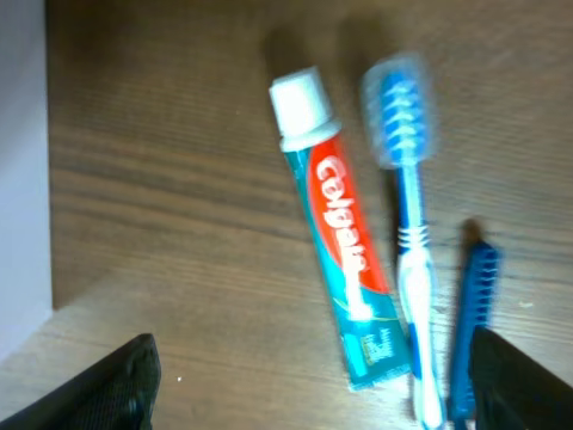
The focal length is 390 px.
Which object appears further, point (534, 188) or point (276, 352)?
point (276, 352)

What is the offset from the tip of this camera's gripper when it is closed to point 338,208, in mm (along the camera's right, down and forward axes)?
(16, -37, 49)

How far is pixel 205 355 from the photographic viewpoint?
0.635ft

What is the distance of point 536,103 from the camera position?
0.14m

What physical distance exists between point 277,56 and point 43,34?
0.289ft

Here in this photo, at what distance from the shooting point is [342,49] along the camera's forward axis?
0.471 feet

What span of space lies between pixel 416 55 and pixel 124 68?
0.11 metres

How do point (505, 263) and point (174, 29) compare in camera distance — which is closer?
point (174, 29)

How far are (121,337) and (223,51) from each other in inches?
5.61

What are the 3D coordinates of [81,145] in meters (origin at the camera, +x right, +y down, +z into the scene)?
(-0.084, -0.029, 0.162)

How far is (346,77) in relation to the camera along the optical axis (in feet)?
0.48

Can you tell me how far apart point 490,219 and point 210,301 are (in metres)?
0.13

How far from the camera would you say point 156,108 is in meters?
0.15

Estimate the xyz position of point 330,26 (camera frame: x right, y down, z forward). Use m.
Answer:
(0.016, -0.069, 0.141)

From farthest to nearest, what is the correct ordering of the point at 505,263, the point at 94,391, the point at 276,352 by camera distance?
the point at 276,352, the point at 505,263, the point at 94,391

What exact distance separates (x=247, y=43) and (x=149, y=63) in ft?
0.13

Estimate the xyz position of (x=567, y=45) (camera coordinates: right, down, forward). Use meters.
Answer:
(0.104, -0.062, 0.138)

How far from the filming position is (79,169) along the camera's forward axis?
16.5cm

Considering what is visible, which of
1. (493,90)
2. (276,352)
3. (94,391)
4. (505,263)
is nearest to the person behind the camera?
(94,391)

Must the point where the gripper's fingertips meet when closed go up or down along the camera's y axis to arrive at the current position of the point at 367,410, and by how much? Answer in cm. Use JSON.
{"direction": "down", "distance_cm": 6.7}

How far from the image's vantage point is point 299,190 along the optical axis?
14.9 centimetres

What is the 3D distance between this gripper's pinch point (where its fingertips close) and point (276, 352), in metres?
0.10

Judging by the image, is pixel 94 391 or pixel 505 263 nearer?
pixel 94 391

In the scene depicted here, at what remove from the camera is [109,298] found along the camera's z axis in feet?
0.61

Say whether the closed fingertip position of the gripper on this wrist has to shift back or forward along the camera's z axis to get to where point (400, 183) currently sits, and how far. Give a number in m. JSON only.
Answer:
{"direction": "forward", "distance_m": 0.045}

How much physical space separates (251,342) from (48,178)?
116 mm

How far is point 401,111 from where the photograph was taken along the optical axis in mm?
128
